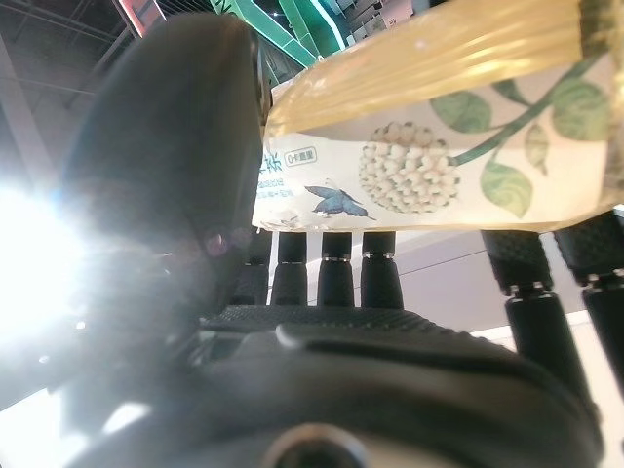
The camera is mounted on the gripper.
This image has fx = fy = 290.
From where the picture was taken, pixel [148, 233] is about 2in away.
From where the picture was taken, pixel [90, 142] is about 2in away.
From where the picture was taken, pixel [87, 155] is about 2in away.
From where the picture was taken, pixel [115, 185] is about 2in away.
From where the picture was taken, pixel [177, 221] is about 2in away.
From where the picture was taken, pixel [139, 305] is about 2in away.
